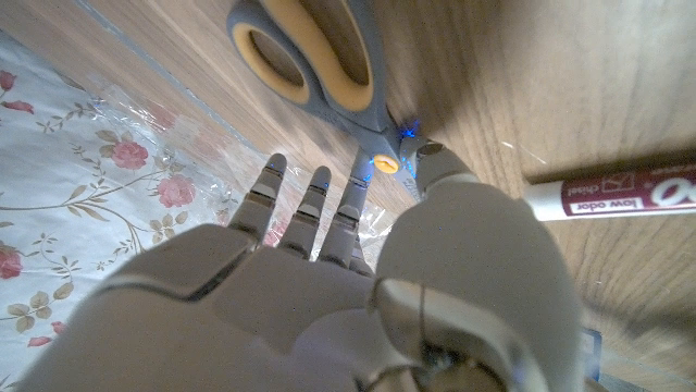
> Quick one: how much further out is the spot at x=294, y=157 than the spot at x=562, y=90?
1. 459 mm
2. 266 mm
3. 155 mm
3
